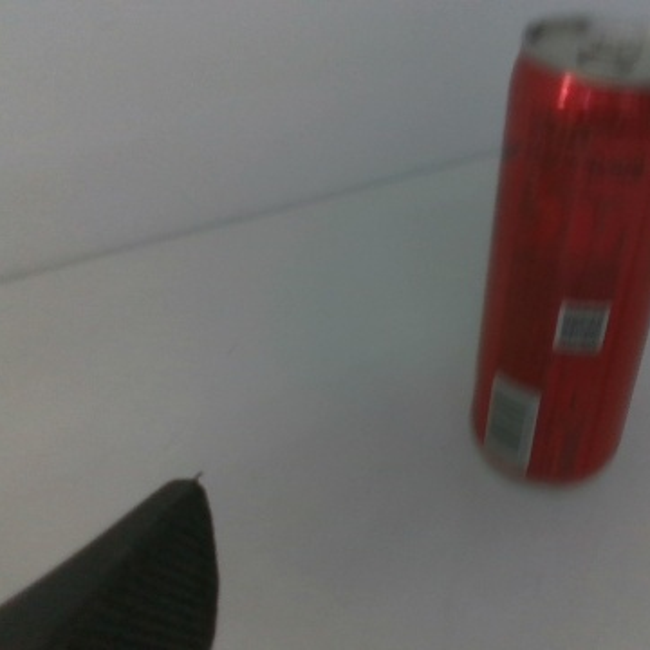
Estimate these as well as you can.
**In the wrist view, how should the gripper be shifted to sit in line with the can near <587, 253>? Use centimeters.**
4.2 cm to the right and 0.2 cm up.

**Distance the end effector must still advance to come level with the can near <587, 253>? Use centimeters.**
13.1 cm along the approach axis.

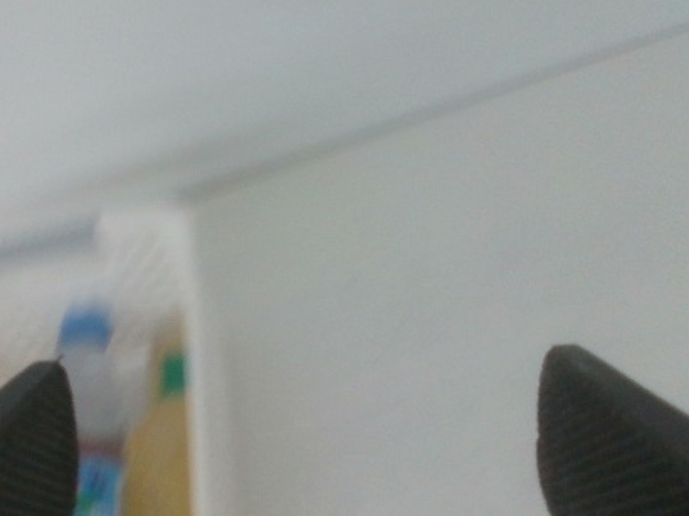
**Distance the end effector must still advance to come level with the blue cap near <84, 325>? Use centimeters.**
37.5 cm along the approach axis.

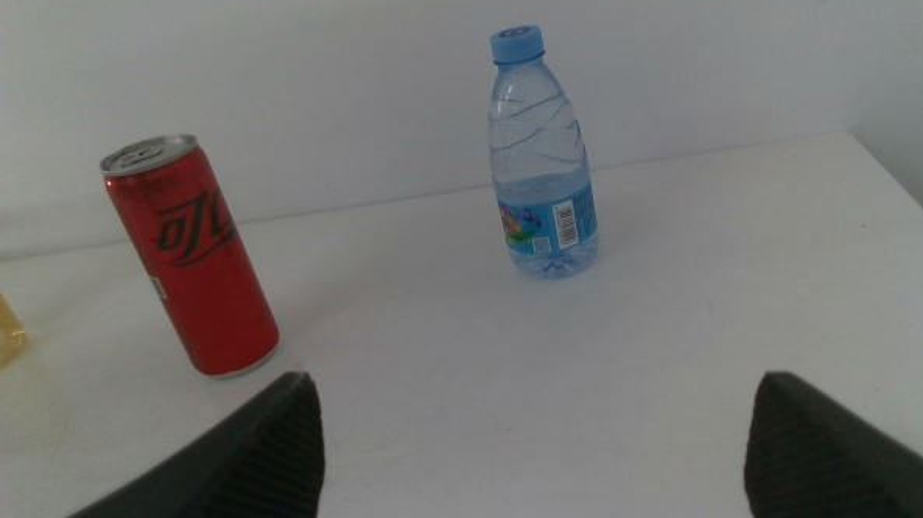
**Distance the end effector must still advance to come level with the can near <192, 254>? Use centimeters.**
28.0 cm along the approach axis.

